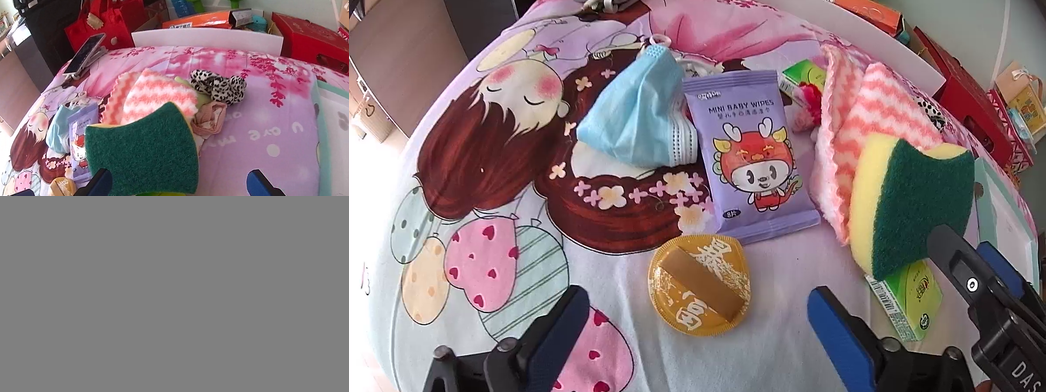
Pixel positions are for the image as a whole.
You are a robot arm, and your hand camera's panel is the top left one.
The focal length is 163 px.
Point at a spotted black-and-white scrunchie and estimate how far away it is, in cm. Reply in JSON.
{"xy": [217, 87], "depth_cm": 18.4}
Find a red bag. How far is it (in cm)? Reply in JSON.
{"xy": [104, 18], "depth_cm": 40.4}
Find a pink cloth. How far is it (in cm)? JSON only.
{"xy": [209, 121], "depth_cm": 18.7}
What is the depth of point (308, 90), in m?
0.23
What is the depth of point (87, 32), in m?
0.45
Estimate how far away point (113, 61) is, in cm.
37.1
